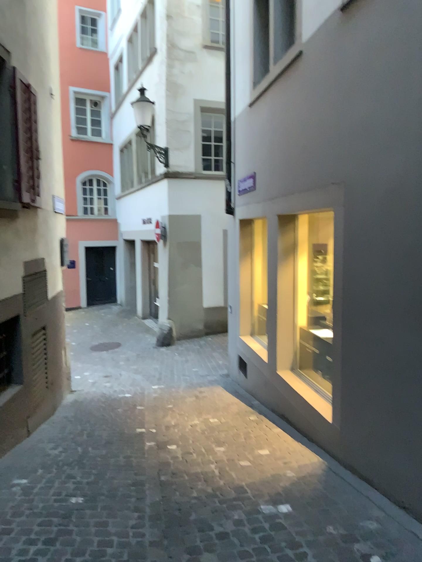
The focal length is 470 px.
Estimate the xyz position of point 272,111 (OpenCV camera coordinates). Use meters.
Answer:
(0.65, -1.70, 4.89)

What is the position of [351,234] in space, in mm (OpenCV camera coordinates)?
(1011, -286, 3342)

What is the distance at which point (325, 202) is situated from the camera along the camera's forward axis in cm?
391

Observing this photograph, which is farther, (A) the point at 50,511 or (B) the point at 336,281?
(B) the point at 336,281

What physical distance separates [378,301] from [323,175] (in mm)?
1261

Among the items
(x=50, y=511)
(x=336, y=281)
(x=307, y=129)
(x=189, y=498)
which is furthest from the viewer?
(x=307, y=129)

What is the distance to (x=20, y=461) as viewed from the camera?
375 cm

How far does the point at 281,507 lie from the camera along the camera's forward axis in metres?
2.92

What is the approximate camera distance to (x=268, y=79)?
4.88 m

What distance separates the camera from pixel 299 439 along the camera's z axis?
4.22m

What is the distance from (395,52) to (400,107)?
34 centimetres

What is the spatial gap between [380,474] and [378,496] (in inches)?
5.5

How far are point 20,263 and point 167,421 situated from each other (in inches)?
85.0

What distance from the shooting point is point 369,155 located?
306cm

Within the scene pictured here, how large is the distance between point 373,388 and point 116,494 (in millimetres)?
1878

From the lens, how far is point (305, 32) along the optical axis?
13.1 feet

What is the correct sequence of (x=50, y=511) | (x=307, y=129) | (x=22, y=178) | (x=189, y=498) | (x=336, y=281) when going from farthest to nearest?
1. (x=22, y=178)
2. (x=307, y=129)
3. (x=336, y=281)
4. (x=189, y=498)
5. (x=50, y=511)

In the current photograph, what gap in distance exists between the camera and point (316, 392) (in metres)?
4.35

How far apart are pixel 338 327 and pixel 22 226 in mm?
2911

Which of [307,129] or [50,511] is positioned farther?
[307,129]

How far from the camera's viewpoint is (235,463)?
12.3 ft

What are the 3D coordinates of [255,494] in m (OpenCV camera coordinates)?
(0.30, 1.47, 3.14)
